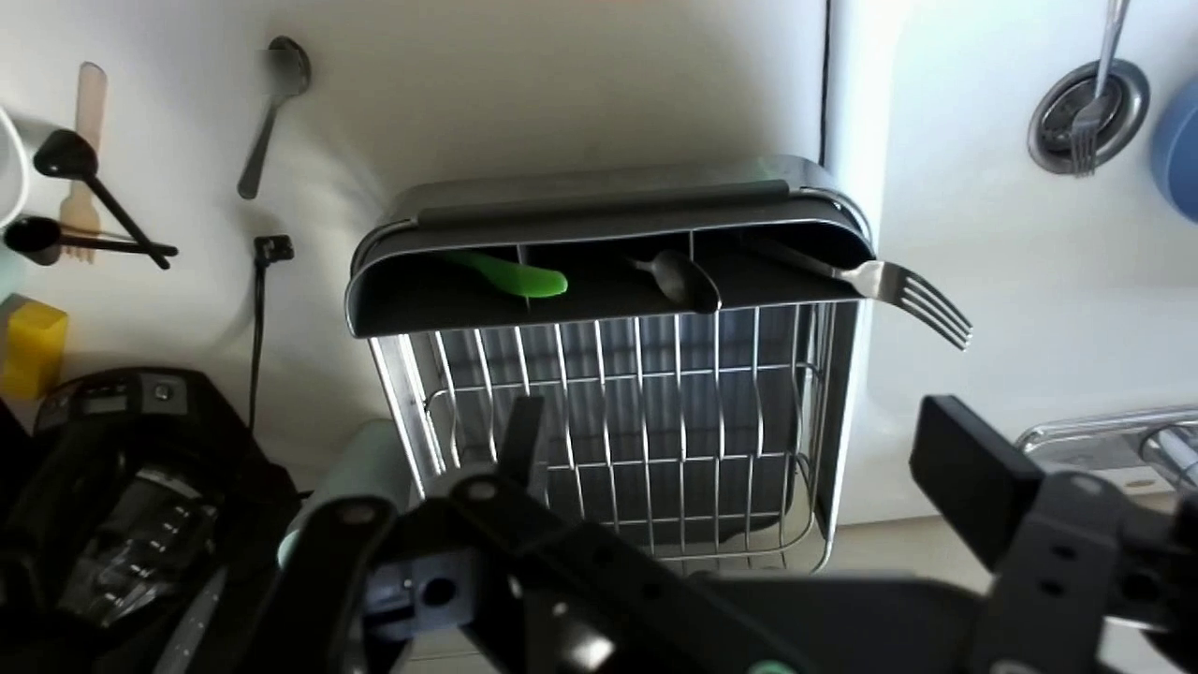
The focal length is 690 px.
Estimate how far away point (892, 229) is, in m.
0.744
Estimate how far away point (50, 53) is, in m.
0.458
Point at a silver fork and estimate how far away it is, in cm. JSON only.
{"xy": [880, 279], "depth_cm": 38.2}
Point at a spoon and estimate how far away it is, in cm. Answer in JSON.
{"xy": [684, 282], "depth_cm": 39.3}
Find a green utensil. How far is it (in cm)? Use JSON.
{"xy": [526, 282], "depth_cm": 38.4}
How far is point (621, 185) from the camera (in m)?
0.421
